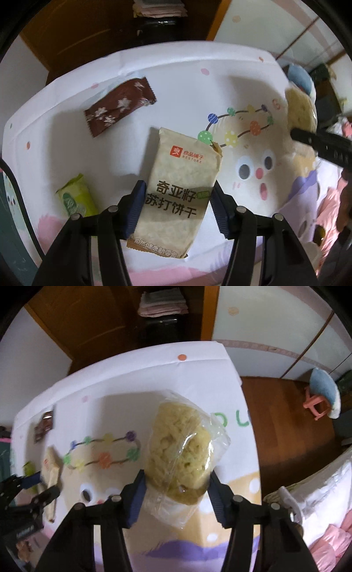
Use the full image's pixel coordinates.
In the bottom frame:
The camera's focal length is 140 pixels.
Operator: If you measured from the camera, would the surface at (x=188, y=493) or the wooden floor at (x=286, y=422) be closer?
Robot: The surface at (x=188, y=493) is the nearer one.
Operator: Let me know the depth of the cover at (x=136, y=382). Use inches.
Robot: The cover at (x=136, y=382) sits about 6.4 inches away.
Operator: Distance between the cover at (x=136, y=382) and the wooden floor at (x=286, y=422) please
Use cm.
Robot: 111.6 centimetres
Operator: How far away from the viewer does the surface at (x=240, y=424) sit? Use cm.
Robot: It's roughly 14.3 centimetres from the lens.
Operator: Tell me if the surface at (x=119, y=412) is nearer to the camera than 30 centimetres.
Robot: yep
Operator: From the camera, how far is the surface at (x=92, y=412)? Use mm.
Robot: Its depth is about 160 millimetres.
